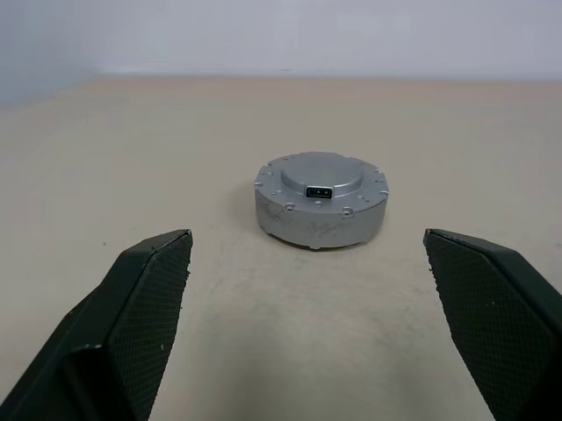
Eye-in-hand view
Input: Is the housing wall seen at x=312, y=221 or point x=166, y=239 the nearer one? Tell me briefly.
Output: It looks like point x=166, y=239 is nearer.
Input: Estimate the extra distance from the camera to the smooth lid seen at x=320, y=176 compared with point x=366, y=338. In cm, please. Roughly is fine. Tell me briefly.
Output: Roughly 6 cm.
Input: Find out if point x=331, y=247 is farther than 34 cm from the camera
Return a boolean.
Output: False
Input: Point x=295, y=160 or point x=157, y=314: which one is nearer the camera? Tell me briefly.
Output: Point x=157, y=314 is in front.
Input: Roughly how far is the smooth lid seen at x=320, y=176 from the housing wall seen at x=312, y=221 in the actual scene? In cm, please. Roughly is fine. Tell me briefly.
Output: Estimated: 3 cm.
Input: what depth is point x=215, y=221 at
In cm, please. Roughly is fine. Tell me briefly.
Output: Depth: 24 cm.
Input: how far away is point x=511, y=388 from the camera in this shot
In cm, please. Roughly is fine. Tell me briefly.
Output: About 7 cm.
